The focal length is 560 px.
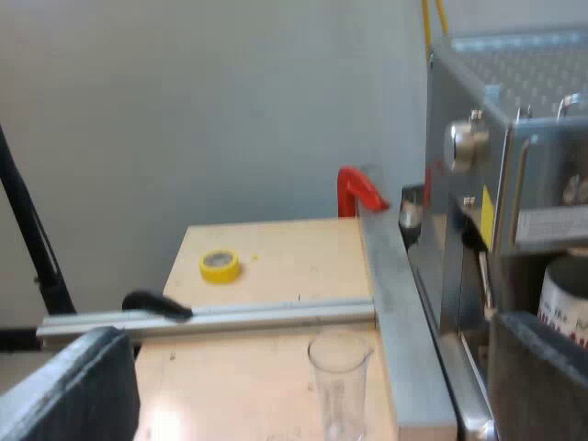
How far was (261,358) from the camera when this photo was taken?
64.0 centimetres

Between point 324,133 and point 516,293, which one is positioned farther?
point 324,133

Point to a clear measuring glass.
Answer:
(340, 375)

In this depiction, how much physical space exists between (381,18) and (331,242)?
37.9cm

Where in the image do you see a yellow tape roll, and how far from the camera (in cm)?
(220, 265), 78.0 cm

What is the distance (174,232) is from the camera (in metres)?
1.091

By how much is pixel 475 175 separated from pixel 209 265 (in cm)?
46.2

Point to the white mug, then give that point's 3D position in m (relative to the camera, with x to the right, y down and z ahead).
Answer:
[562,292], at (0.220, 0.049, 0.473)

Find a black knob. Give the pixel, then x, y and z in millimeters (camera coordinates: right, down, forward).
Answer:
[152, 301], at (-180, 81, 674)

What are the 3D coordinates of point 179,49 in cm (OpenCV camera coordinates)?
(-20.2, -30.7, 92.9)

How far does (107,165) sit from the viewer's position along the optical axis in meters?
1.029

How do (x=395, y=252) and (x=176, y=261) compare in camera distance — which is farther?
(x=176, y=261)

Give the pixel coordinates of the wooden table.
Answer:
[276,257]

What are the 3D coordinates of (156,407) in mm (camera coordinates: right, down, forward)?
(-152, 182, 590)

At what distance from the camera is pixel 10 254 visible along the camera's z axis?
114.7 cm

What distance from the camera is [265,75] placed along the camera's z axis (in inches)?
37.56

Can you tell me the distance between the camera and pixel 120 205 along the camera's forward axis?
1067mm

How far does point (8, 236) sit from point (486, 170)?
1.025 meters

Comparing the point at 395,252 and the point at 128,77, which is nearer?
the point at 395,252

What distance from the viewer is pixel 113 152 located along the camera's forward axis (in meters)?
1.017

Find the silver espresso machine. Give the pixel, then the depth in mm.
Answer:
(501, 110), 365 mm

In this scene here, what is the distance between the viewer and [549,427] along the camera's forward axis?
0.316ft

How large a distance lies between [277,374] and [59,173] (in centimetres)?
65.6
